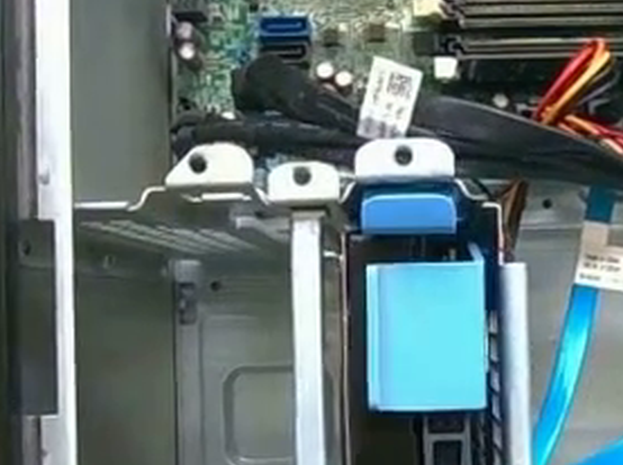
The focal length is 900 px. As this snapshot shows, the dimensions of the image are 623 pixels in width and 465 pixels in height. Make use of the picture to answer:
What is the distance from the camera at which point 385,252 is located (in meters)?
0.160

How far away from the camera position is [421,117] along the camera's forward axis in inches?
8.94

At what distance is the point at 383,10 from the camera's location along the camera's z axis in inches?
11.96

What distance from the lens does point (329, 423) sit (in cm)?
16.1

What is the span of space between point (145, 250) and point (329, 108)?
0.231 feet

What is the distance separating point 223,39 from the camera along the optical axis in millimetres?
308

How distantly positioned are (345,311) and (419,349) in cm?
1.6

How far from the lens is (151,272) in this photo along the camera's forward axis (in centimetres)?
28.6

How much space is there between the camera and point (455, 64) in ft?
0.914

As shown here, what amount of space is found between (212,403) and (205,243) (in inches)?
2.89

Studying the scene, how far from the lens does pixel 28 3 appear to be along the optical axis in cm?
15.5

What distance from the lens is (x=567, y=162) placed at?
228mm

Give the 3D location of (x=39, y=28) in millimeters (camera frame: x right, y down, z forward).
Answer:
(-44, -34, 156)

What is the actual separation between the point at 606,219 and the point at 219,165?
0.131 m

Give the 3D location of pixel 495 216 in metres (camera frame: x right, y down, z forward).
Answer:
(0.035, -0.003, 0.167)

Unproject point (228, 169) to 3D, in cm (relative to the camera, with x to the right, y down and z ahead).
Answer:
(-1.4, -1.1, 16.0)

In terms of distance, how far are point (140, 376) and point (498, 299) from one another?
0.140 meters
